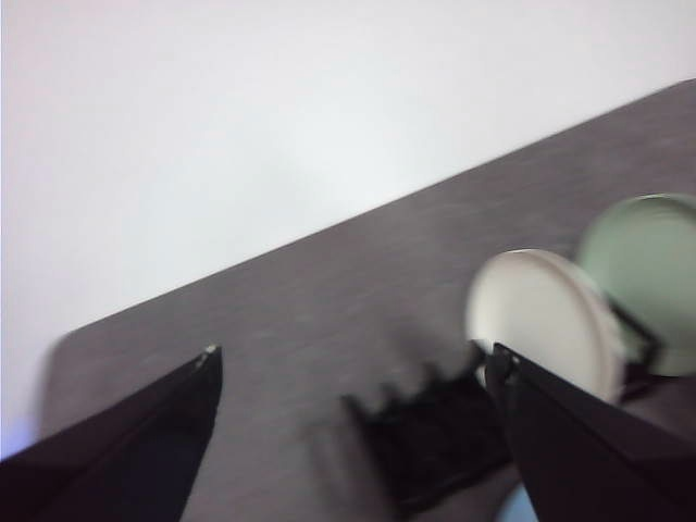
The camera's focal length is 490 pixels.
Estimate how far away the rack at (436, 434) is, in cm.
58.6
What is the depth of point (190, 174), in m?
0.802
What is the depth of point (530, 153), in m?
0.971
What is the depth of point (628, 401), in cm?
55.9
